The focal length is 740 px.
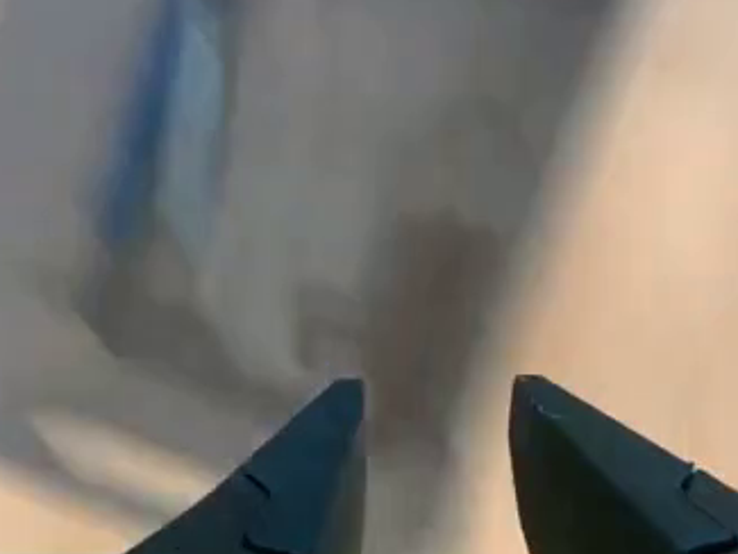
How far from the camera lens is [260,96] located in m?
0.24

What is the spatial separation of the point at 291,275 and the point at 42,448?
10.2cm

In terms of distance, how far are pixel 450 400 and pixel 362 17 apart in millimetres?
125

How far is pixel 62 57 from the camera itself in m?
0.24

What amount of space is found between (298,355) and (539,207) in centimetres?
8.9

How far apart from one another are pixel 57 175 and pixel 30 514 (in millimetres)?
113

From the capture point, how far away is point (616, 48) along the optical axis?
228 millimetres

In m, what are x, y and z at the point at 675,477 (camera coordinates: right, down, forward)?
(0.031, 0.020, 0.073)

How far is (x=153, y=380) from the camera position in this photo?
9.40 inches

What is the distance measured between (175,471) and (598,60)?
187mm

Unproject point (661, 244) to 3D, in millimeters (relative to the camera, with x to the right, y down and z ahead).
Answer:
(91, -10, 227)

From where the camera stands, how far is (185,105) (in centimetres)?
23.9

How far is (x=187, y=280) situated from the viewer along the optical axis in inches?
9.39

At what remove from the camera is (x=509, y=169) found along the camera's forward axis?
0.23 m

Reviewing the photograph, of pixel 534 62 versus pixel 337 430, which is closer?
pixel 337 430

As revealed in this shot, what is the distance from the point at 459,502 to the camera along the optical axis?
0.23m

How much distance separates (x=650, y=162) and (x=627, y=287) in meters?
0.04

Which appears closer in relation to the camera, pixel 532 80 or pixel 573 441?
pixel 573 441

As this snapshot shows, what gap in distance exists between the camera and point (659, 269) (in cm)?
22.7

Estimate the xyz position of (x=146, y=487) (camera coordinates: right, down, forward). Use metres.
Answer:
(-0.073, 0.069, 0.239)
